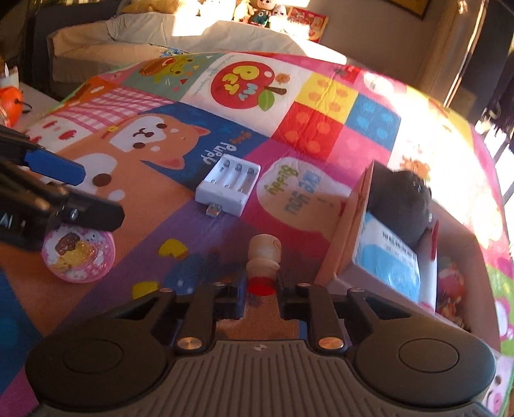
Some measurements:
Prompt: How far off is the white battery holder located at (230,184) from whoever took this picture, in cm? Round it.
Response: 25 centimetres

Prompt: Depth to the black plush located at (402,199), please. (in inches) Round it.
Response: 9 inches

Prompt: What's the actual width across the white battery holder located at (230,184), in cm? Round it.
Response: 5 centimetres

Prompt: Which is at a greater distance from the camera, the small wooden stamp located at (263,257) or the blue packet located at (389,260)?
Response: the blue packet

